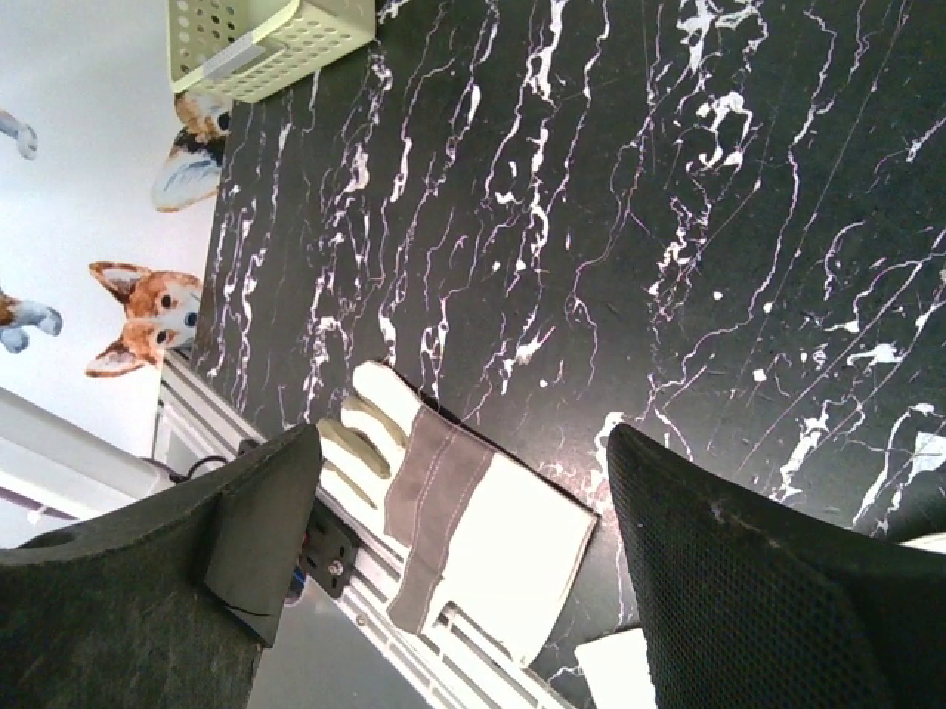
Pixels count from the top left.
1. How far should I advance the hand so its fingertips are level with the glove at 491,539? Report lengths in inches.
3.5
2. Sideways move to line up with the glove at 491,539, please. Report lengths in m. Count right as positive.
+0.015
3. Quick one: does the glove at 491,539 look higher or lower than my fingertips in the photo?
lower
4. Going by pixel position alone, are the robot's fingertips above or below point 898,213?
below
